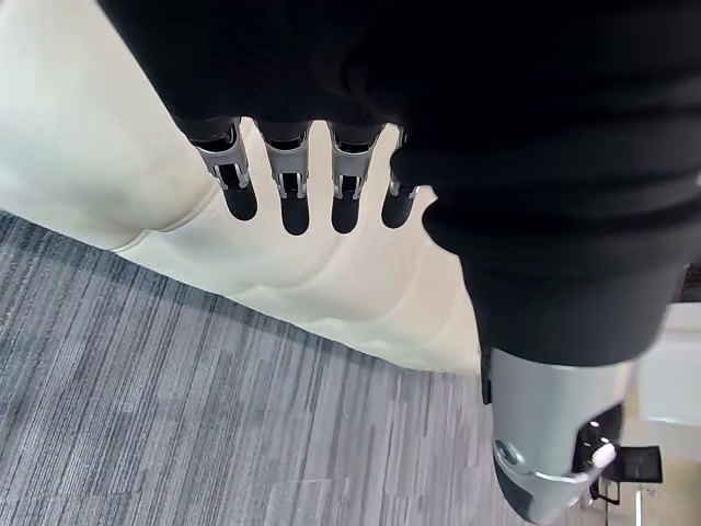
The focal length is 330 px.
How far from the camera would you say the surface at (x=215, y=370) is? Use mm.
Roughly 686mm.
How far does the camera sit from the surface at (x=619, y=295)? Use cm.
Roughly 6.3cm.
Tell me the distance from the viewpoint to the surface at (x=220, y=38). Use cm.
Roughly 6.2cm.
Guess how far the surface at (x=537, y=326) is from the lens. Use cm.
Roughly 7.5cm.
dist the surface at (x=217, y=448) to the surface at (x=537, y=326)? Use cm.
Roughly 77.0cm.
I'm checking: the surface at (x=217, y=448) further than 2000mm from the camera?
No.
